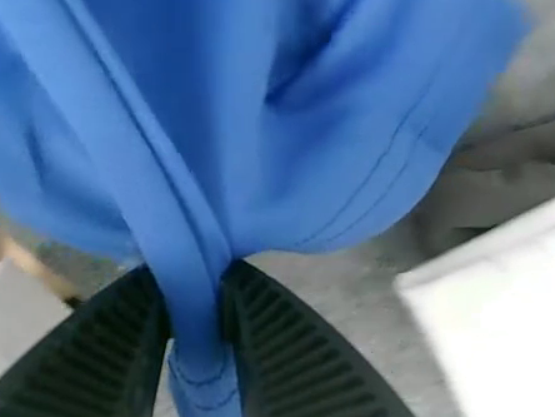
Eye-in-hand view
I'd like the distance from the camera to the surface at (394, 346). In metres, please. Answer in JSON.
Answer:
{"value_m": 0.265}
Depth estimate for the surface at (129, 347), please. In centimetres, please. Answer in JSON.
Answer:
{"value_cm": 10.1}
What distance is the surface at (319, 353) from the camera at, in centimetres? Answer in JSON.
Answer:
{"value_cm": 10.1}
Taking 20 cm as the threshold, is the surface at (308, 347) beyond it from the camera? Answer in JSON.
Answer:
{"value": false}
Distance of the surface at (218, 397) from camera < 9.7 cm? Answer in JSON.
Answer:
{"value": false}
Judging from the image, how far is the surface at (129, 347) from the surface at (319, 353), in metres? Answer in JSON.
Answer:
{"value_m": 0.034}
